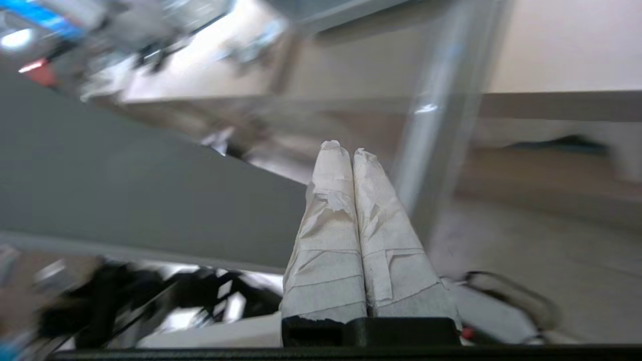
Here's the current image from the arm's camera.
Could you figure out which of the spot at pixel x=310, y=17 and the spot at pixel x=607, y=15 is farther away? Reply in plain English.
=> The more distant is the spot at pixel x=310, y=17.
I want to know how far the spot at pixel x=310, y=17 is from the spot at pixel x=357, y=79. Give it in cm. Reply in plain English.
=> 15.9 centimetres
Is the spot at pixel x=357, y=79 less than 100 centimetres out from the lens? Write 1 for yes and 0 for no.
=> 1
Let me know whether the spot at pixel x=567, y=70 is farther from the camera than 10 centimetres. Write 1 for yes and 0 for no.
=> 1
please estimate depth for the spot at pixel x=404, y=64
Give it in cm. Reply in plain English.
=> The camera is 49.0 centimetres from the spot at pixel x=404, y=64.
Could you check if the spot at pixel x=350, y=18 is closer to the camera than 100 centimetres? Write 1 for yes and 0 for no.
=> 1
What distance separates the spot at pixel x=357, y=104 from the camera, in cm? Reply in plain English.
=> It's 54.4 centimetres away.
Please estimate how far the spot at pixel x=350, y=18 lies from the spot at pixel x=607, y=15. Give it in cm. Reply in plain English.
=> My estimate is 34.3 centimetres.
